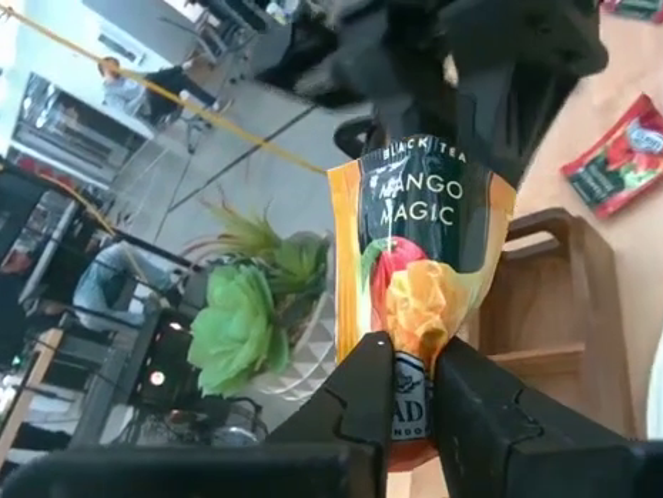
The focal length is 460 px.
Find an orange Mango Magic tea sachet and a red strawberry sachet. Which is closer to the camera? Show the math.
Orange Mango Magic tea sachet: at (424, 206), depth ≈ 9.8 cm
Red strawberry sachet: at (639, 150), depth ≈ 30.6 cm
Compare the depths: 9.8 < 30.6
Closer: orange Mango Magic tea sachet
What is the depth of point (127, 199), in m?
4.235
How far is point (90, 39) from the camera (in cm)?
473.7
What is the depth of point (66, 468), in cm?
3.5
